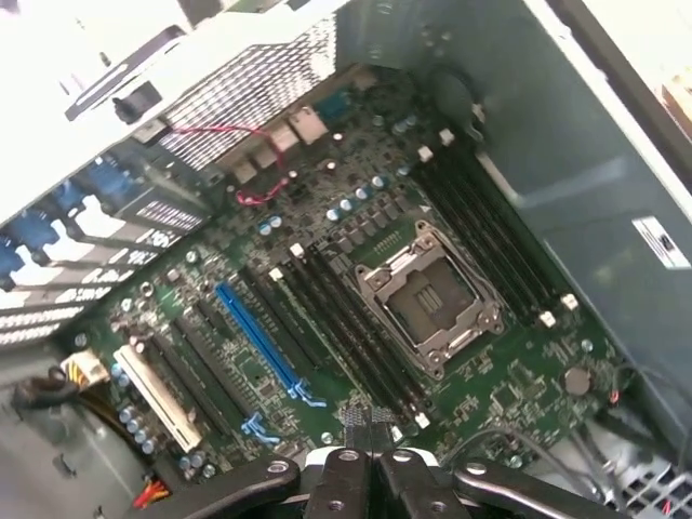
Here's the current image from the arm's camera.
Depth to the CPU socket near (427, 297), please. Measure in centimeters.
31.3 centimeters
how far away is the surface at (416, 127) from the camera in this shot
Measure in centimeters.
31.7 centimeters
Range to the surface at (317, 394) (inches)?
12.2 inches
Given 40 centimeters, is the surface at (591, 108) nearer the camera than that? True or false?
True
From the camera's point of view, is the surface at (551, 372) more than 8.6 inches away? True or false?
True
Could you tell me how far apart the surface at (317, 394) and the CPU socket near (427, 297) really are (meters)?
0.107 meters
